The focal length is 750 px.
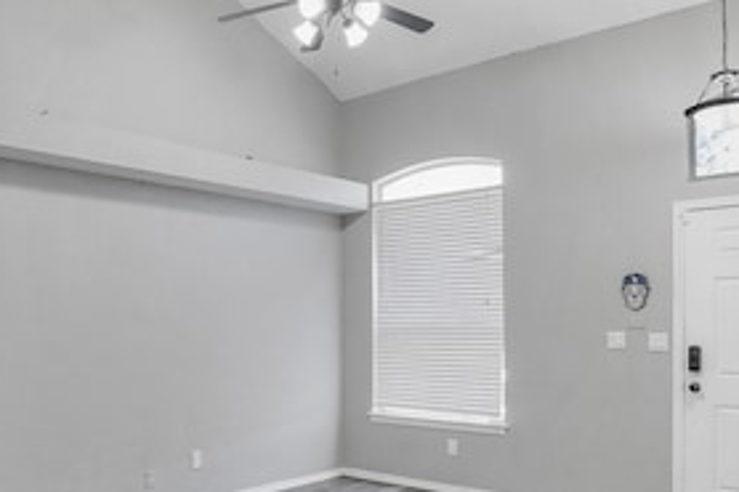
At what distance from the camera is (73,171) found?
4.71 metres

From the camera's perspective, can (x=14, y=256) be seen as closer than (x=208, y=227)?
Yes

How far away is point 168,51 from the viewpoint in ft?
18.1

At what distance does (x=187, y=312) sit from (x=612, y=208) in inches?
122

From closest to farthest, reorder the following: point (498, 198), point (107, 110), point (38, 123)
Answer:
1. point (38, 123)
2. point (107, 110)
3. point (498, 198)

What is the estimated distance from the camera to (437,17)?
5.90 m

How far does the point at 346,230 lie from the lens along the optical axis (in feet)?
22.7

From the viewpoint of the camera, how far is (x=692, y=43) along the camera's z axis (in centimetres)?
543

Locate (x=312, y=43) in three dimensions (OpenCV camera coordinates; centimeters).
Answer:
(-34, -109, 422)

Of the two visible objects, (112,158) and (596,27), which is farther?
(596,27)

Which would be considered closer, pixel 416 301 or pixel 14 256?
pixel 14 256

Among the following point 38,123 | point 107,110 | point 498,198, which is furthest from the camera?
point 498,198

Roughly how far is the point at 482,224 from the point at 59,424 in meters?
3.55

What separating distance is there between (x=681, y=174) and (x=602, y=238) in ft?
2.09

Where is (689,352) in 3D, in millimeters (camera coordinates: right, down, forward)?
(2058, 727, 5282)

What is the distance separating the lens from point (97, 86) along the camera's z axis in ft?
16.4

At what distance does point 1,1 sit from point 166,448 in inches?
123

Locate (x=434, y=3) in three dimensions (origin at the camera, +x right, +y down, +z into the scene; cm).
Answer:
(42, -173, 577)

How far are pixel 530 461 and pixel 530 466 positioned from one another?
0.13ft

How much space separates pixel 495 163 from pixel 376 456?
2.65 metres

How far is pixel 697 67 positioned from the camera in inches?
212

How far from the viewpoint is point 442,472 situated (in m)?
6.12

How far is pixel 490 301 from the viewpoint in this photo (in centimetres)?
612
